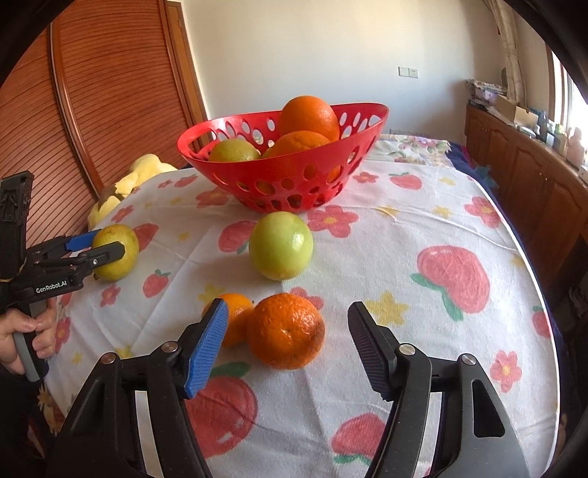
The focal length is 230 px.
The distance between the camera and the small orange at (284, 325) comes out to 0.116 m.
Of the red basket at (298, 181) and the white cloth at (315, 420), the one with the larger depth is the red basket.
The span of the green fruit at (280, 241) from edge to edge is 0.051 m.
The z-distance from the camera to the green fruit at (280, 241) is 0.160 m.
